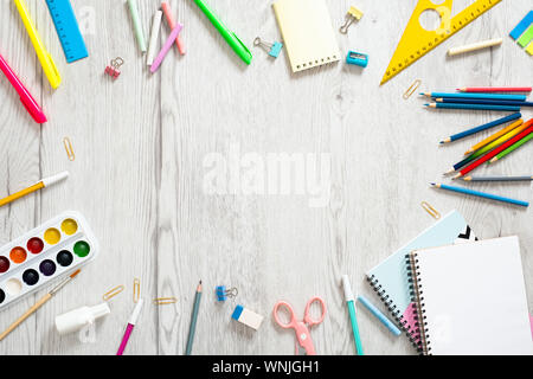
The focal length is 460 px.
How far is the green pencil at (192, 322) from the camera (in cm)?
87.6
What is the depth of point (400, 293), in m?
0.902
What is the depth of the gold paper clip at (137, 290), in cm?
88.1
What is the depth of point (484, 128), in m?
0.907
